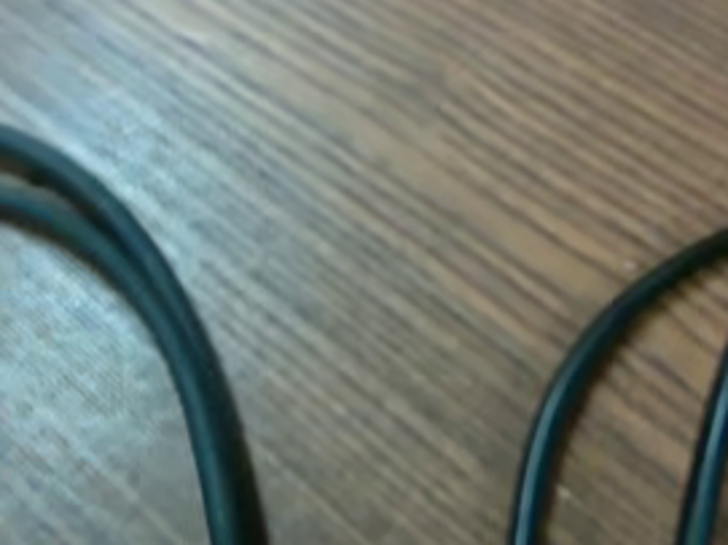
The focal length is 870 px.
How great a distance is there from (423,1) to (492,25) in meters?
0.011

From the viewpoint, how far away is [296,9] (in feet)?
0.456

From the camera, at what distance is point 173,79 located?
133 millimetres

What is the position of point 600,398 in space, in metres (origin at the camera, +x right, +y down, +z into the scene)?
(0.029, 0.016, 0.112)

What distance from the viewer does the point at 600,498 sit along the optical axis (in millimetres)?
107

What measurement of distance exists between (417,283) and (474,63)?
37 millimetres

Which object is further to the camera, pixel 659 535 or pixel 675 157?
pixel 675 157

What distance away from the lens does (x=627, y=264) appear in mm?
120

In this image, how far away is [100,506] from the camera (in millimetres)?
105

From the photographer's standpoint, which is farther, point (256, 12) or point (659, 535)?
point (256, 12)

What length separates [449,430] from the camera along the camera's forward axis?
4.34 inches

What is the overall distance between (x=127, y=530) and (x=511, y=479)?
0.048 meters

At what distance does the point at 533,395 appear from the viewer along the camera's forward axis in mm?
112

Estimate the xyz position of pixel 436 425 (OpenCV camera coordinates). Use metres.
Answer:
(0.009, 0.019, 0.110)

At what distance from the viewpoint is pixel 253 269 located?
0.392 feet

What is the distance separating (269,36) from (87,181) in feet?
0.121
